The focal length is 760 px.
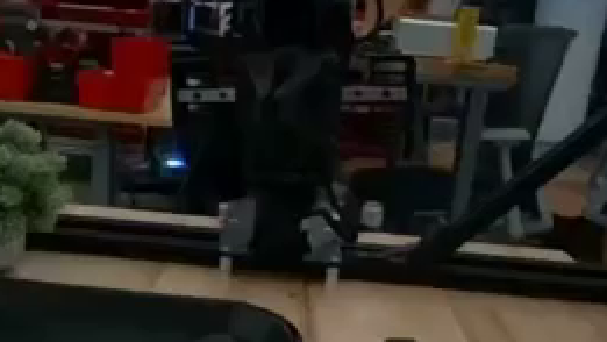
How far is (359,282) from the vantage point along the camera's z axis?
74.5 cm

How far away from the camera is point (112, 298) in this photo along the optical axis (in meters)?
0.573

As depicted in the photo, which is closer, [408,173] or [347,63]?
[347,63]

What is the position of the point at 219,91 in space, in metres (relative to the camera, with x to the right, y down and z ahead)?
(-0.066, -0.060, 0.594)

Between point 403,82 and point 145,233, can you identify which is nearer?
point 403,82

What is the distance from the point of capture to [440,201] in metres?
2.642

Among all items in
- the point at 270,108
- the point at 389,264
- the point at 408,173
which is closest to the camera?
the point at 270,108

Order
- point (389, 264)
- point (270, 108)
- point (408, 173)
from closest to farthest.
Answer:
point (270, 108) → point (389, 264) → point (408, 173)

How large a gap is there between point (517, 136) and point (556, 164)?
188.2 centimetres

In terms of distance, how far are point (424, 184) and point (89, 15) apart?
189.5cm

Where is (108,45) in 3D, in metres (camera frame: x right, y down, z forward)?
(-0.601, -0.380, 2.317)

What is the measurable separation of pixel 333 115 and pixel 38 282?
0.264 meters

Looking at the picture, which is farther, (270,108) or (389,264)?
(389,264)

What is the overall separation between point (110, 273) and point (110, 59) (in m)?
1.641

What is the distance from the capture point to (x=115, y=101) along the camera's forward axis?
2.100 meters

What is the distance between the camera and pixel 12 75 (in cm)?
210.2

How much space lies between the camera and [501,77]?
223.5cm

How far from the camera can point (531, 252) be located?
2.783 feet

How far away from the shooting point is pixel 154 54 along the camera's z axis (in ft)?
7.034

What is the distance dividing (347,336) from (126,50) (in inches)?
64.86

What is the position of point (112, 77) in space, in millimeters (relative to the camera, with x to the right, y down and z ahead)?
(-530, -254, 2089)

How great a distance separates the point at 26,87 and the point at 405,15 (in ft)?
3.925

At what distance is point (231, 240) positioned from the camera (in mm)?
747
